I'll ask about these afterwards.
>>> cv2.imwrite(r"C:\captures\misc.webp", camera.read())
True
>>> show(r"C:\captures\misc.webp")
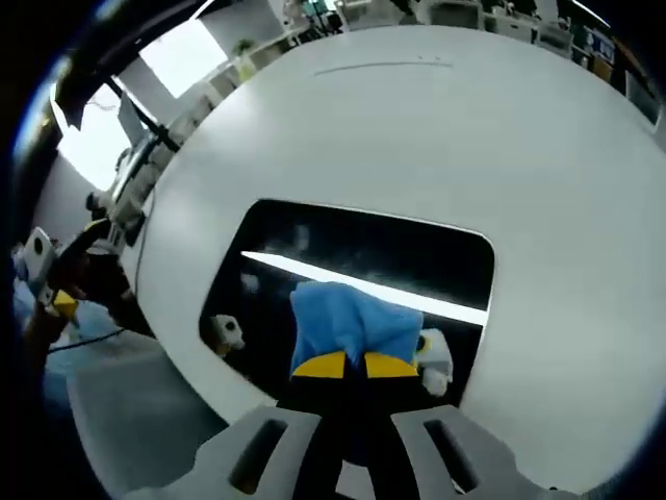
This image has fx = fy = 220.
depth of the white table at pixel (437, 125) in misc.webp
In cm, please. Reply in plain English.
I'd say 19.1 centimeters.
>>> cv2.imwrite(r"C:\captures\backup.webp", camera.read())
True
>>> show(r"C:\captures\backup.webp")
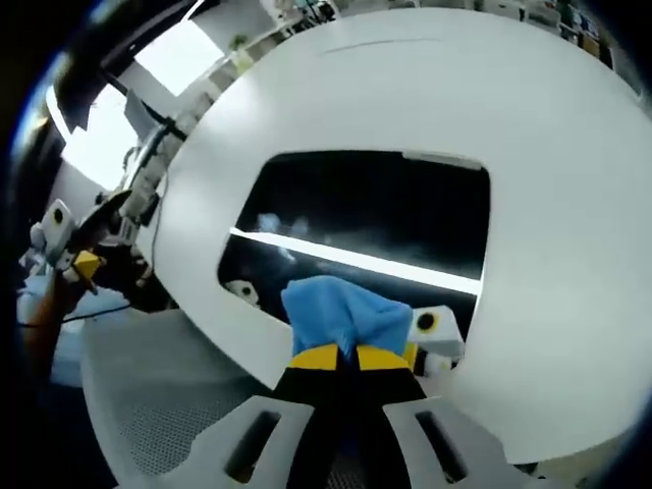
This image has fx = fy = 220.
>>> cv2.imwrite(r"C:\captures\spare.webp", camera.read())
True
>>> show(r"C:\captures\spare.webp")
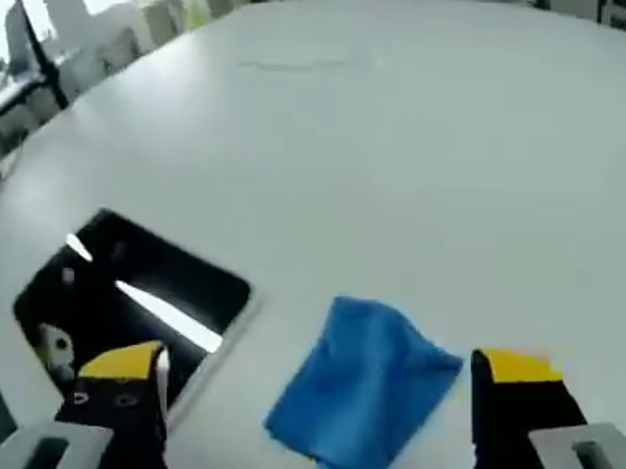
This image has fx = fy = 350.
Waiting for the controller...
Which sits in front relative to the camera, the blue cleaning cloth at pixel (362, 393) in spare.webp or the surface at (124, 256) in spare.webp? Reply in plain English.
The blue cleaning cloth at pixel (362, 393) in spare.webp is closest.
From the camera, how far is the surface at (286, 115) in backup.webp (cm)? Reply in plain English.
About 26.6 centimeters.
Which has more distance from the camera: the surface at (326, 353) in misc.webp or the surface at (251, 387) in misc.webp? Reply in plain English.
The surface at (251, 387) in misc.webp, by depth.
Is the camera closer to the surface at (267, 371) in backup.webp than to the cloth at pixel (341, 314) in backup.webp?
No.
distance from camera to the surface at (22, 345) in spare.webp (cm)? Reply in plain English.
The depth is 21.6 centimeters.
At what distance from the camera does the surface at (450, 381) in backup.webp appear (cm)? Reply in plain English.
9.7 centimeters or so.
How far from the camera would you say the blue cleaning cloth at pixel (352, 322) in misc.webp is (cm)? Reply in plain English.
I'd say 11.0 centimeters.
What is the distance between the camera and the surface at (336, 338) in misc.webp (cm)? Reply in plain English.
Around 10.7 centimeters.
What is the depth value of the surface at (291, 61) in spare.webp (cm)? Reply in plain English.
Approximately 53.8 centimeters.
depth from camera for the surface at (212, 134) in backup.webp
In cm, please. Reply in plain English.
Maybe 39.4 centimeters.
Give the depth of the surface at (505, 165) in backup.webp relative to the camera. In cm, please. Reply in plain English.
Estimated at 12.4 centimeters.
